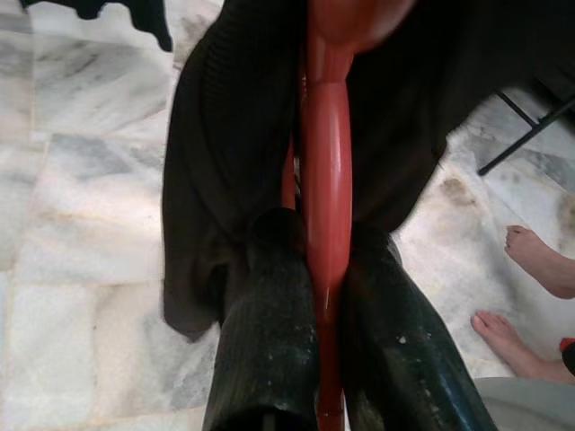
the depth at the spot at pixel (526, 355)? Tell me briefly.
The depth is 88.6 centimetres.
For my depth test, please say which of the spot at pixel (296, 278) and the spot at pixel (544, 250) is the farther object. Tell me briefly.
The spot at pixel (544, 250) is more distant.
Is the spot at pixel (526, 206) further back in the scene than the spot at pixel (99, 227)? (Y/N)
Y
Distance from the spot at pixel (438, 279) to the spot at pixel (526, 206)? Tell me briefly.
Close to 45.1 centimetres.
Tell me how far into the scene the spot at pixel (438, 279) sits, measured from the camera. Tell me briefly.
Roughly 96.2 centimetres from the viewpoint.
The spot at pixel (296, 278) is how far from the spot at pixel (491, 274)? Tell me briefly.
111.3 centimetres or so.
How far into the scene is the spot at pixel (491, 274), counting from the camera? Tell me briefly.
I'd estimate 101.0 centimetres.
Between the spot at pixel (526, 355) and the spot at pixel (99, 227), how far is it? Tell me briefly.
Approximately 105.1 centimetres.
